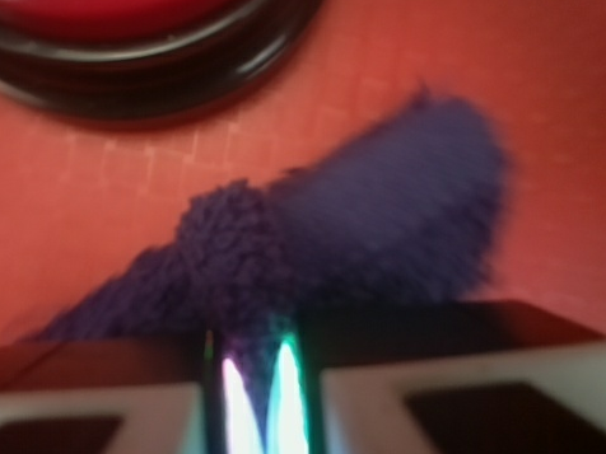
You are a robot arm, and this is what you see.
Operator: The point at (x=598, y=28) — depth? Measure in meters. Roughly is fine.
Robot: About 0.11 meters.
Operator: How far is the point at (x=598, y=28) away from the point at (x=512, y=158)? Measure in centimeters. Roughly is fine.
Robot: Looks like 5 centimeters.
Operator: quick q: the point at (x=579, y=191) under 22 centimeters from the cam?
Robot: yes
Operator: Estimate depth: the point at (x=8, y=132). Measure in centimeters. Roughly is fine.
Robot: The camera is 8 centimeters from the point at (x=8, y=132).
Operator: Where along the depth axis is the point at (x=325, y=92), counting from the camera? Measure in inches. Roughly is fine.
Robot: About 4 inches from the camera.
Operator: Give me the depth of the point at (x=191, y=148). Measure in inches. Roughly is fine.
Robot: Somewhere near 4 inches.
